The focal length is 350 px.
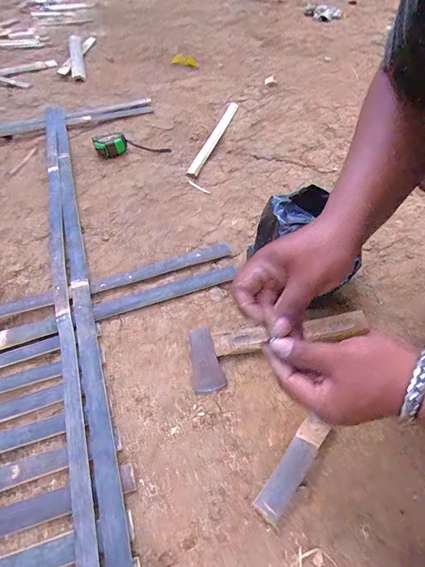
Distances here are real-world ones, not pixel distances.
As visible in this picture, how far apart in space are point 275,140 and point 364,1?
6.341 ft

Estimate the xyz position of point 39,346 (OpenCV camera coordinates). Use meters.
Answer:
(-0.255, 0.092, 0.520)

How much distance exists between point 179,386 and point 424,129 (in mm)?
413

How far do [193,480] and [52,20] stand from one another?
198.8 cm

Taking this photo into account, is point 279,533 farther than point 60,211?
No

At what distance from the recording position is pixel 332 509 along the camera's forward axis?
1.310ft

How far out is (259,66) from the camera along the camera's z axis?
134.0 cm

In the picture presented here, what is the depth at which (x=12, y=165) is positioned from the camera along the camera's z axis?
895 millimetres

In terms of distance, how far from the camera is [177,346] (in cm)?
53.0

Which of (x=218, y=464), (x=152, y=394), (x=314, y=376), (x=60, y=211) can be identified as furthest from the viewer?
(x=60, y=211)

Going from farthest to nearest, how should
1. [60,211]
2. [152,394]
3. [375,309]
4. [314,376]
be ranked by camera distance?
1. [60,211]
2. [375,309]
3. [152,394]
4. [314,376]

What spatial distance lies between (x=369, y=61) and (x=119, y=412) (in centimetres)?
146.5

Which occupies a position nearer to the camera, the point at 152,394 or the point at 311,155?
the point at 152,394

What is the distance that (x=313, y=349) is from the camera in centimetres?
31.0

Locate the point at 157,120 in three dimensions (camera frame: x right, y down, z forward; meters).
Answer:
(-0.157, -0.468, 1.012)

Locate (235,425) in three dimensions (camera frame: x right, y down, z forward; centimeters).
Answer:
(3.0, 18.5, 46.1)

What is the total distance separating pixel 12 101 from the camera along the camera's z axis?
1.14 m

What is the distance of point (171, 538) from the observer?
381 mm

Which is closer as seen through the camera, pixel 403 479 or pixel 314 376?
pixel 314 376

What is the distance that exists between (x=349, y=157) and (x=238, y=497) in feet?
1.31

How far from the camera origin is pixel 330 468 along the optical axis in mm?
423

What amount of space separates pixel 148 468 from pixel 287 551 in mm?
175

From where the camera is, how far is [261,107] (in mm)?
1061
